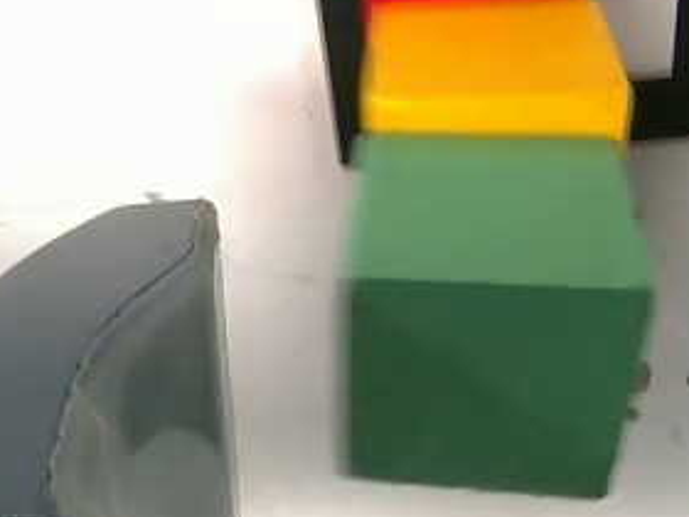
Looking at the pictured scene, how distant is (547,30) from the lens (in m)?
0.174

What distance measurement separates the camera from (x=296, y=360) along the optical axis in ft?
0.972

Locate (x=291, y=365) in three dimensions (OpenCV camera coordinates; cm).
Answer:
(-1.7, 3.3, 29.8)

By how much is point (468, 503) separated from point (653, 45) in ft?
0.537

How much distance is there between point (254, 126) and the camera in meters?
0.251

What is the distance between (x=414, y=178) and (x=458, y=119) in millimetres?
17

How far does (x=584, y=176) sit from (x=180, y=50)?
5.13 inches

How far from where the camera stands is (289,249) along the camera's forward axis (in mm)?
272

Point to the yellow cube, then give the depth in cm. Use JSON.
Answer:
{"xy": [493, 65], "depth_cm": 16.4}

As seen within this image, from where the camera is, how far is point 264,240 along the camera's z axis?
0.271 m

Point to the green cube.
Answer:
[493, 311]

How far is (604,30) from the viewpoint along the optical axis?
6.81 inches

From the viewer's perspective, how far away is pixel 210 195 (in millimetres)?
264

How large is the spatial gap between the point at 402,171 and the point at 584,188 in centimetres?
2.6

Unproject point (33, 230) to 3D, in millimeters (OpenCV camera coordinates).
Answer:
(-92, -8, 275)

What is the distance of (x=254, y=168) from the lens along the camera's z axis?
258 millimetres
